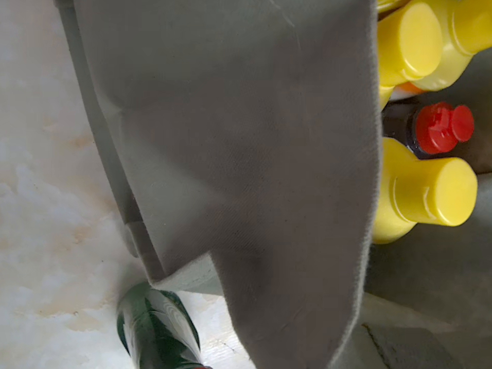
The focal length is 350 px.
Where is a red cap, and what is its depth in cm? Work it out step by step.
Pixel: (445, 124)
Opposite edges: (415, 128), (473, 128)
Size in pixels = 473 − 415 = 58 px
Physical size ≈ 3.7 cm
Distance from the camera = focal length × physical size ÷ size in pixels = 350 × 3.7 ÷ 58 = 22.3 cm
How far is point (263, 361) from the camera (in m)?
0.105
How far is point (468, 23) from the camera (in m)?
0.183
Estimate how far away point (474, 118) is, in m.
0.225
